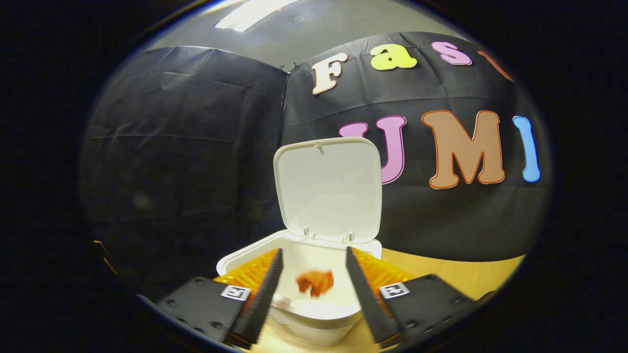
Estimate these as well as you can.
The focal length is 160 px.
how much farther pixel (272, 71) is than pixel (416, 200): 480 millimetres
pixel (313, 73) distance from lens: 886 millimetres
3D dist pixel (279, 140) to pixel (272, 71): 792 millimetres
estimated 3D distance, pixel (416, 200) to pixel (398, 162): 194 millimetres
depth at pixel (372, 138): 657 millimetres
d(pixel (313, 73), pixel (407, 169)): 1007 millimetres
